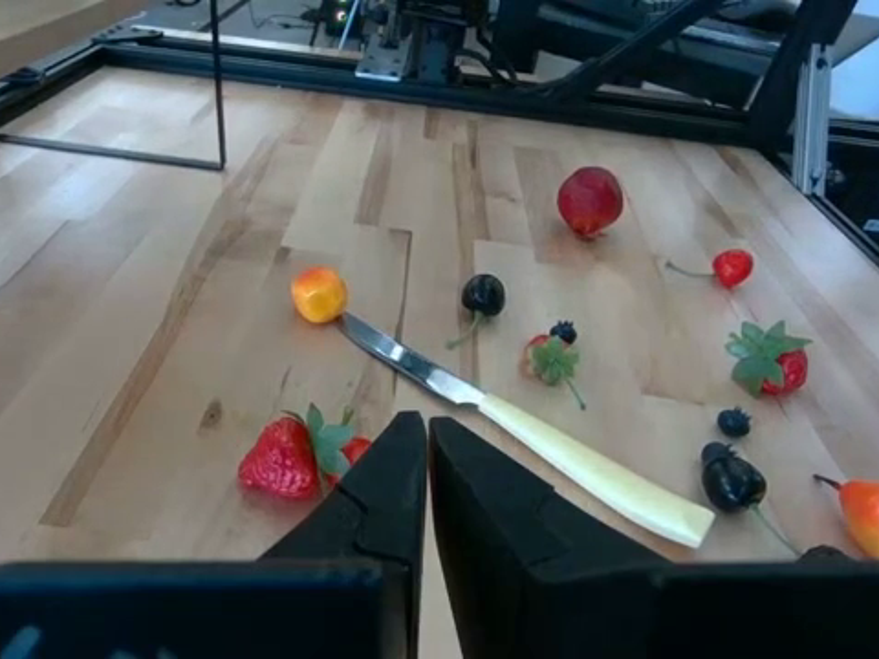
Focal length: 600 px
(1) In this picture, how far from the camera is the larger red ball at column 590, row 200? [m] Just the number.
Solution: 0.43
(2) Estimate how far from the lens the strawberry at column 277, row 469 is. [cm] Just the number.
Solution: 23
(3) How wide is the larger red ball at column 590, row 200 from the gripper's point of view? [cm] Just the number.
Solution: 5
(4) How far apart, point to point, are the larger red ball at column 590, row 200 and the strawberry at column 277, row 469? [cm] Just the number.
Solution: 31
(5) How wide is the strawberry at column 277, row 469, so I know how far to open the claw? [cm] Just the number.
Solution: 3
